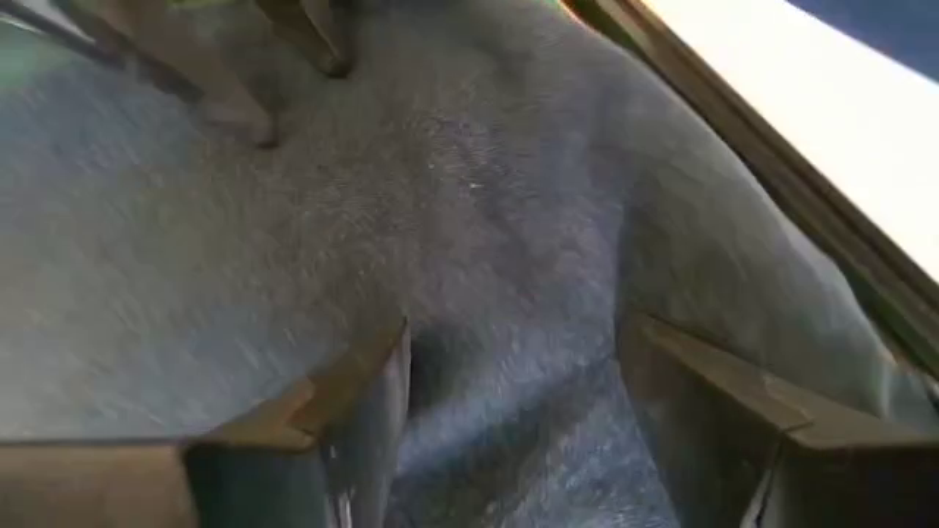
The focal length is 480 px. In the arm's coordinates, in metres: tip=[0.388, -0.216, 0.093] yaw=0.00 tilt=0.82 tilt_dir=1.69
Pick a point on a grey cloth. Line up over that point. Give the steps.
Grey cloth: at (294, 220)
Spot straight below the gripper: (515, 352)
Error right in the image: about -0.059 m
Error up in the image: about 0.036 m
Image right, in the arm's axes = (cos(yaw), sin(yaw)) = (cos(0.00), sin(0.00)) = (1.000, 0.000)
Image up, in the arm's axes = (-sin(yaw), cos(yaw)) = (0.000, 1.000)
Move = error right * image right + error up * image up = -0.059 * (1.000, 0.000) + 0.036 * (0.000, 1.000) = (-0.059, 0.036) m
New position = tip + move = (0.388, -0.216) + (-0.059, 0.036) = (0.329, -0.180) m
Distance to move = sqrt((-0.059)^2 + 0.036^2) = 0.069 m
Lined up before moving (within 0.02 m)? 0.069 >= 0.02, so no
